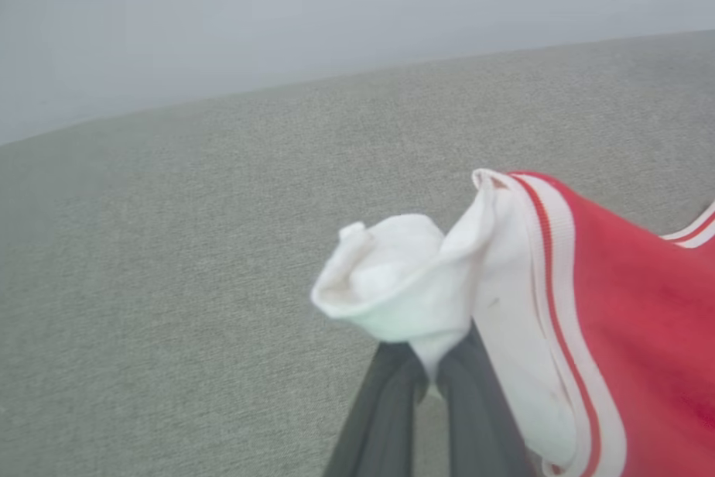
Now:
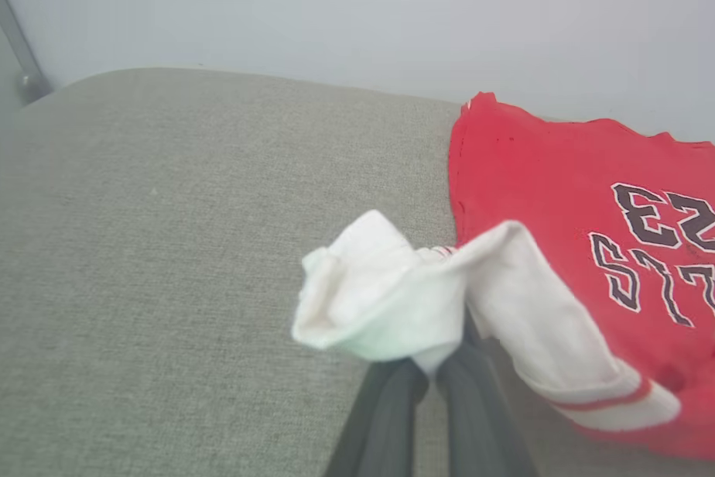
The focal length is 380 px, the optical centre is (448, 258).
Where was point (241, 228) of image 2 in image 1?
[113, 427]
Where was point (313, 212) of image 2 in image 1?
[190, 369]
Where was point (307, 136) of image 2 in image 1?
[156, 236]
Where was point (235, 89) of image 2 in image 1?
[55, 176]
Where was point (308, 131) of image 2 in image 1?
[156, 224]
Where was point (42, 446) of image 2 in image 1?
out of view
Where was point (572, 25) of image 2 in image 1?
out of view
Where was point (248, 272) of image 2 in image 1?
out of view
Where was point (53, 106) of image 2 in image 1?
out of view
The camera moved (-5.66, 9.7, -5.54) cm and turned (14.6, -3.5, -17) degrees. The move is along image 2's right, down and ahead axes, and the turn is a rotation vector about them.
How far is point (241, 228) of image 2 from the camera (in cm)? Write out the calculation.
Same point in image 1: (113, 427)
Lens distortion: too large to triangulate
Depth ≈ 22.8 cm
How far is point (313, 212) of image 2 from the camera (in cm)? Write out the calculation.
Same point in image 1: (190, 369)
Lens distortion: small
Without the rotation = (190, 369) rotated by (-14.6, 3.5, 17) degrees = (166, 391)
Parallax in y = 391 − 212 = 179 px
Pixels from centre = 391 − 258 = 133 px
Depth = (focal length × move down − pixels from centre × move ahead) ÷ parallax = (380 × 9.7 − 133 × (-5.54)) ÷ 179 = (3686 − (-736.82)) ÷ 179 = 4422.82 ÷ 179 = 24.7 cm
